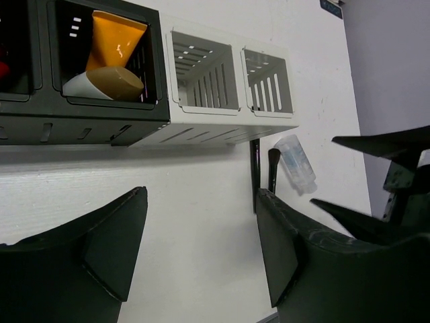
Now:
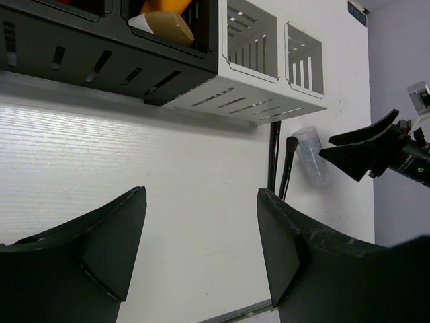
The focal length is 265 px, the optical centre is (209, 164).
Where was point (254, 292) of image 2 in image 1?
[251, 313]
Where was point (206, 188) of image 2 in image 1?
[187, 219]
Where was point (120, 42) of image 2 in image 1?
[56, 115]
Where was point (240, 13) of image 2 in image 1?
[191, 47]
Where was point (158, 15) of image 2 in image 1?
[99, 72]
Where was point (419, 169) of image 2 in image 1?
moved
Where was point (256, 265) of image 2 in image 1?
[250, 285]
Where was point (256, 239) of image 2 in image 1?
[247, 260]
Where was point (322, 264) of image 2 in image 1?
on the gripper
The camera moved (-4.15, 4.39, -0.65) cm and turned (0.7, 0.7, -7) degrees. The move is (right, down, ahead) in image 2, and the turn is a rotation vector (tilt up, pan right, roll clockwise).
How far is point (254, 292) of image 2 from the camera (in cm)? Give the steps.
In image 1: (251, 313)
Lens distortion: small
With the camera's turn undone = (251, 313) rotated by (-0.7, -0.7, 7) degrees = (229, 321)
Shift in y = 321 - 292 = 29 px
Pixels from centre = 321 - 164 = 157 px
Depth = (focal length * move down - pixels from centre * move ahead) / shift = (265 * 4.39 - 157 * (-0.65)) / 29 = (1163.35 - (-102.05)) / 29 = 1265.4 / 29 = 43.6 cm
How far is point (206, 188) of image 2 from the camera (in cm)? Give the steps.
In image 1: (187, 219)
Lens distortion: small
With the camera's turn undone = (187, 219) rotated by (-0.7, -0.7, 7) degrees = (177, 219)
Shift in y = 219 - 188 = 31 px
Pixels from centre = 219 - 164 = 55 px
Depth = (focal length * move down - pixels from centre * move ahead) / shift = (265 * 4.39 - 55 * (-0.65)) / 31 = (1163.35 - (-35.75)) / 31 = 1199.1 / 31 = 38.7 cm
